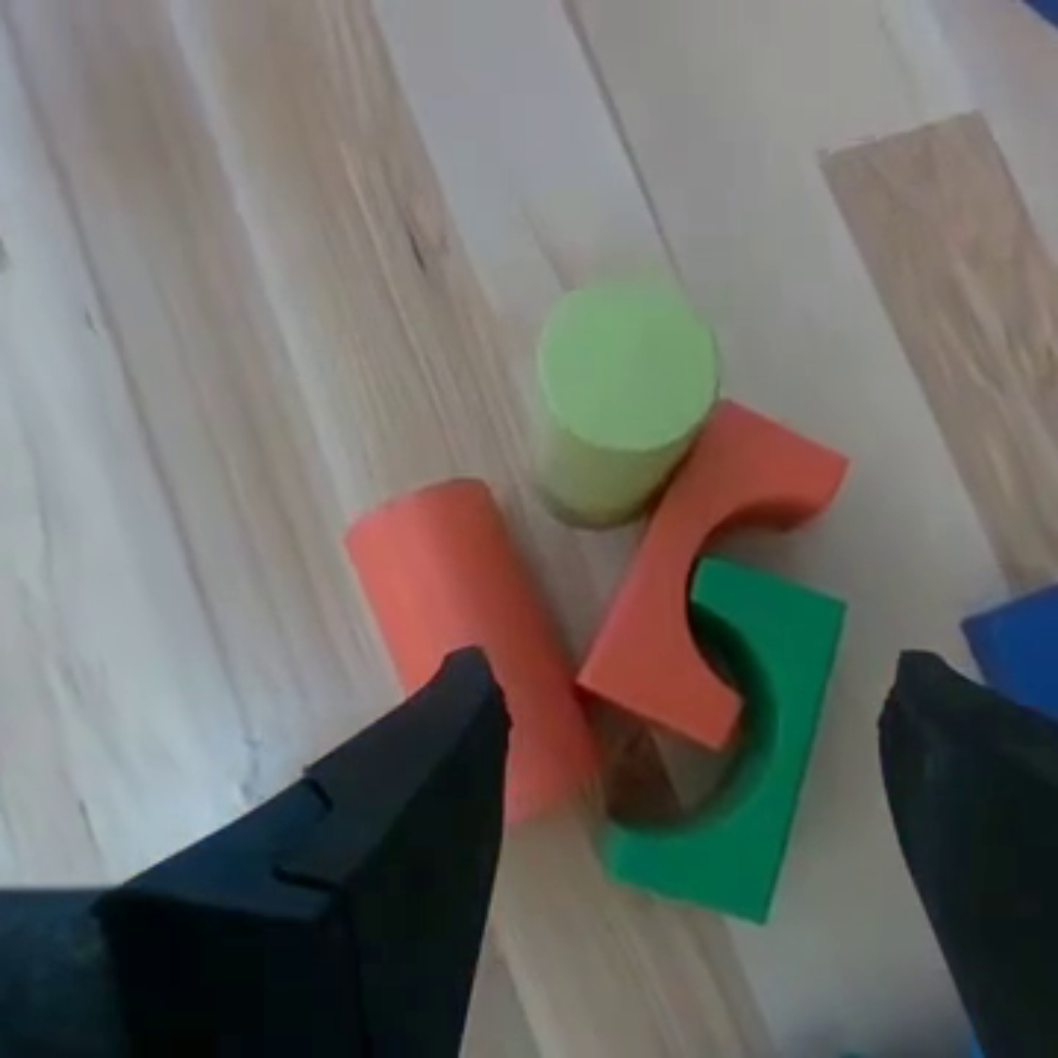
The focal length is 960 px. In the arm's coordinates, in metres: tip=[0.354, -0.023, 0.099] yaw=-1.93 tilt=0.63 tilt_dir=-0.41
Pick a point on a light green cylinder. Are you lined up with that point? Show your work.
Light green cylinder: at (624, 383)
Spot straight below the gripper: (639, 750)
Gap right in the image ≈ -0.006 m
Gap up in the image ≈ 0.052 m
Image right, in the arm's axes = (cos(yaw), sin(yaw)) = (cos(-1.93), sin(-1.93)) = (-0.352, -0.936)
Image up, in the arm's axes = (-sin(yaw), cos(yaw)) = (0.936, -0.352)
Move = gap right × image right + gap up × image up = -0.006 × (-0.352, -0.936) + 0.052 × (0.936, -0.352) = (0.051, -0.013) m
New position = tip + move = (0.354, -0.023) + (0.051, -0.013) = (0.405, -0.036) m
Distance to move = √(0.051² + (-0.013)²) = 0.053 m
Lined up (within 0.02 m)? 0.053 ≥ 0.02, so no
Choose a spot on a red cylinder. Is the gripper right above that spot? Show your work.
Red cylinder: at (451, 612)
Spot straight below the gripper: (639, 750)
Gap right in the image ≈ -0.035 m
Gap up in the image ≈ 0.022 m
Image right, in the arm's axes = (cos(yaw), sin(yaw)) = (cos(-1.93), sin(-1.93)) = (-0.352, -0.936)
Image up, in the arm's axes = (-sin(yaw), cos(yaw)) = (0.936, -0.352)
Move = gap right × image right + gap up × image up = -0.035 × (-0.352, -0.936) + 0.022 × (0.936, -0.352) = (0.033, 0.025) m
New position = tip + move = (0.354, -0.023) + (0.033, 0.025) = (0.387, 0.002) m
Distance to move = √(0.033² + 0.025²) = 0.041 m
Lined up (within 0.02 m)? 0.041 ≥ 0.02, so no
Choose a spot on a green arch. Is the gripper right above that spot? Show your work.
Green arch: at (747, 747)
Spot straight below the gripper: (639, 750)
Gap right in the image ≈ 0.020 m
Gap up in the image ≈ -0.001 m
Image right, in the arm's axes = (cos(yaw), sin(yaw)) = (cos(-1.93), sin(-1.93)) = (-0.352, -0.936)
Image up, in the arm's axes = (-sin(yaw), cos(yaw)) = (0.936, -0.352)
Move = gap right × image right + gap up × image up = 0.020 × (-0.352, -0.936) + (-0.001) × (0.936, -0.352) = (-0.008, -0.018) m
New position = tip + move = (0.354, -0.023) + (-0.008, -0.018) = (0.346, -0.041) m
Distance to move = √((-0.008)² + (-0.018)²) = 0.01970 m
Lined up (within 0.02 m)? 0.01970 < 0.02, so yes
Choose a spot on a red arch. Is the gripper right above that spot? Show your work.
Red arch: at (677, 571)
Spot straight below the gripper: (639, 750)
Gap right in the image ≈ 0.006 m
Gap up in the image ≈ 0.030 m
Image right, in the arm's axes = (cos(yaw), sin(yaw)) = (cos(-1.93), sin(-1.93)) = (-0.352, -0.936)
Image up, in the arm's axes = (-sin(yaw), cos(yaw)) = (0.936, -0.352)
Move = gap right × image right + gap up × image up = 0.006 × (-0.352, -0.936) + 0.030 × (0.936, -0.352) = (0.026, -0.016) m
New position = tip + move = (0.354, -0.023) + (0.026, -0.016) = (0.380, -0.039) m
Distance to move = √(0.026² + (-0.016)²) = 0.031 m
Lined up (within 0.02 m)? 0.031 ≥ 0.02, so no
